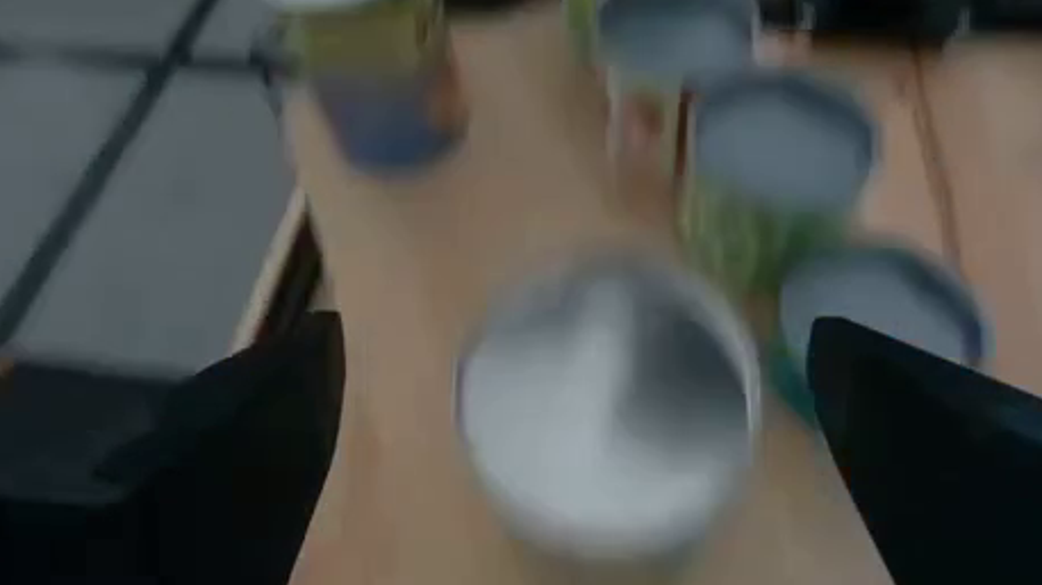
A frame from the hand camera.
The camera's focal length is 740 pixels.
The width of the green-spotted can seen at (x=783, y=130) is 5.6 centimetres.
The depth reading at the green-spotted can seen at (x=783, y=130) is 25.5 centimetres.
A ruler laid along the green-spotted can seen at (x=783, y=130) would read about 8.1 centimetres.
